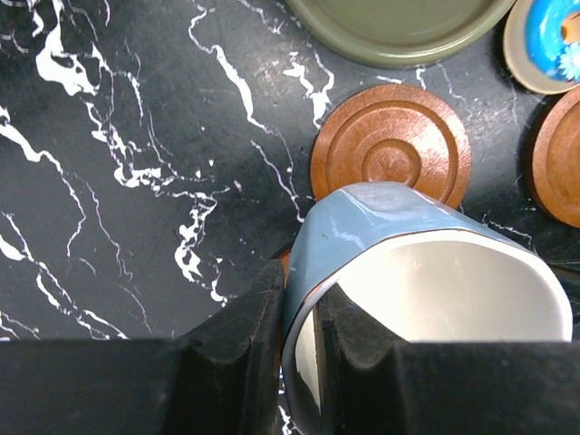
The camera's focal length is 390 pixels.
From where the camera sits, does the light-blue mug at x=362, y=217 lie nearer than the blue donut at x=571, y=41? yes
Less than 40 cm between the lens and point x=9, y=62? yes
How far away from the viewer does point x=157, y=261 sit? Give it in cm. 28.6 cm
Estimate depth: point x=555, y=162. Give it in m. 0.266 m
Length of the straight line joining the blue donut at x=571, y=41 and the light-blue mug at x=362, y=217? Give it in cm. 20.6 cm
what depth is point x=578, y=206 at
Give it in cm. 27.3 cm
